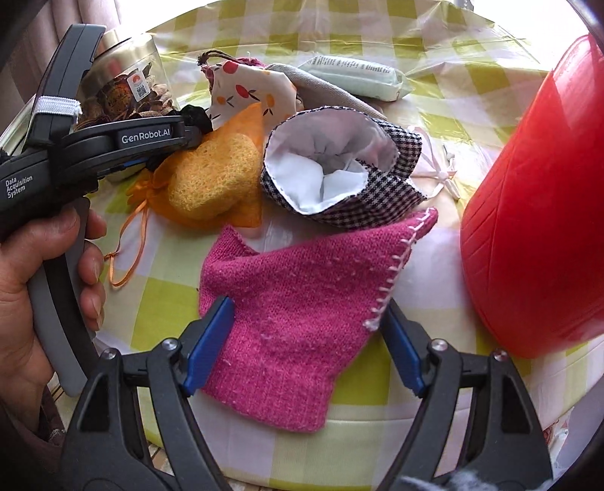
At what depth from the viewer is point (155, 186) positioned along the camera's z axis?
164mm

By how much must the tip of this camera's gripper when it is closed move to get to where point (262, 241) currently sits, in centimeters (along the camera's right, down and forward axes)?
(-2.9, -3.2, 1.9)

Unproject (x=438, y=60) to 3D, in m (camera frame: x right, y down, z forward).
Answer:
(0.212, -0.278, 0.247)

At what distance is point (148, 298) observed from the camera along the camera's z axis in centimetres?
13.4

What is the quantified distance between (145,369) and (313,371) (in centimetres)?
7.0

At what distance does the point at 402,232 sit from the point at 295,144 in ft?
0.221

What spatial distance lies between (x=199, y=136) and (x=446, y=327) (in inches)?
8.81

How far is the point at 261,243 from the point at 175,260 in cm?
6.6

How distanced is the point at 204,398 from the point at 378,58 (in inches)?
18.28

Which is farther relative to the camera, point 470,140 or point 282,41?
point 282,41

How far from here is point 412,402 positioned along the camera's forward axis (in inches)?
3.56

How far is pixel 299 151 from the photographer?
11.4 cm

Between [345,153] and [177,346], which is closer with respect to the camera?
[177,346]

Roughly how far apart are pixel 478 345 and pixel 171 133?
0.719 feet

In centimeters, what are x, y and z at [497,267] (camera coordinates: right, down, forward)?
(9.5, 1.6, 8.5)

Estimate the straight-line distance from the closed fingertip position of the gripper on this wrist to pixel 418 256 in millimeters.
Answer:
74

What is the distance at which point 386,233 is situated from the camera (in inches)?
3.92

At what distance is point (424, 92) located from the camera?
0.821ft

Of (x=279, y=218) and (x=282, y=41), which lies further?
(x=282, y=41)

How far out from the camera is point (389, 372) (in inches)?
4.00

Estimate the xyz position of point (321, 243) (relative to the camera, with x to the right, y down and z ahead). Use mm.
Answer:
(8, 4, 112)

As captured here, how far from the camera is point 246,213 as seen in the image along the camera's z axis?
0.152m

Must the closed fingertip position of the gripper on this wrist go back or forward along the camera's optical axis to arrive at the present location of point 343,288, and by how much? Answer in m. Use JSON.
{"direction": "back", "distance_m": 0.027}

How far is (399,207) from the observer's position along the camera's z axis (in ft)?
0.402

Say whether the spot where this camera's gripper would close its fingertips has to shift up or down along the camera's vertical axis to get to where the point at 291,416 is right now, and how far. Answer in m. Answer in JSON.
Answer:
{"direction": "down", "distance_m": 0.045}

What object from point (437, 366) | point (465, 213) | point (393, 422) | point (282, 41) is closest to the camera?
point (437, 366)

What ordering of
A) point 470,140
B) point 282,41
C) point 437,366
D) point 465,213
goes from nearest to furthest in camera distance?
point 437,366, point 465,213, point 470,140, point 282,41
